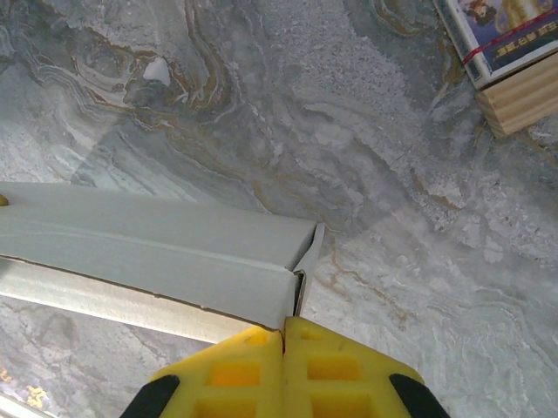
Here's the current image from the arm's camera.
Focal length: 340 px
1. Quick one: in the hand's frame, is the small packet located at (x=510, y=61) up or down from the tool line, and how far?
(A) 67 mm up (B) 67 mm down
(A) 67 mm up
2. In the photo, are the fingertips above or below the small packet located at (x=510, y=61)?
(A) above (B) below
(B) below
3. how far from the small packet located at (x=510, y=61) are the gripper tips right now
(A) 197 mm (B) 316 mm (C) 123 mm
(A) 197 mm
